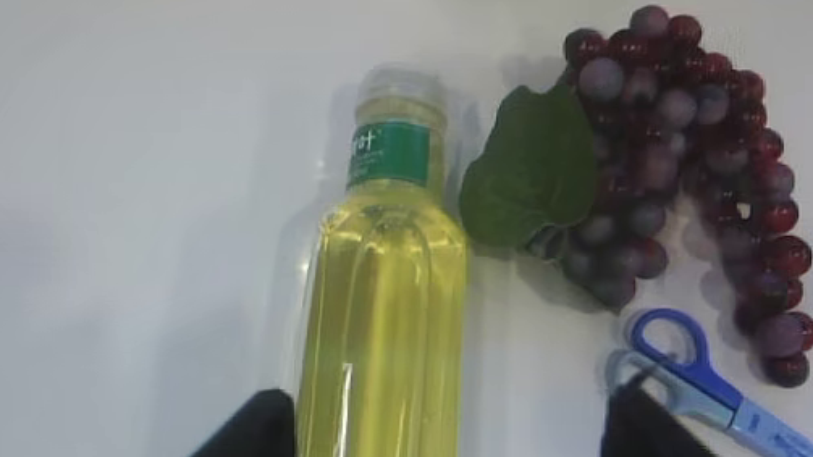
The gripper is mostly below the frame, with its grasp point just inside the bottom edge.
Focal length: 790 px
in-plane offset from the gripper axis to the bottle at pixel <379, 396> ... left by 0.9 inches; down by 3.1 inches
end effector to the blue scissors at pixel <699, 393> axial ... 7.8 inches
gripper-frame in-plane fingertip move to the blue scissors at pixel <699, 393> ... right by 4.4 inches; down by 4.6 inches
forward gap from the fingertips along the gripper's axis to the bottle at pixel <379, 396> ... 5.4 inches
